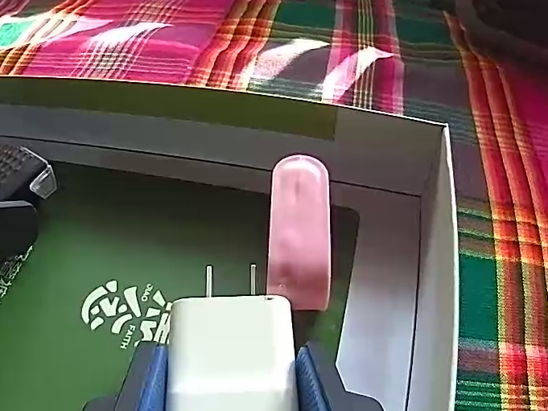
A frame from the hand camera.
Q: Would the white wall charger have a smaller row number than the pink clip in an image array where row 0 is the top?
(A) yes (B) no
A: B
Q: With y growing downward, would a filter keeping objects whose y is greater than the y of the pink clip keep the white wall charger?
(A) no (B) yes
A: B
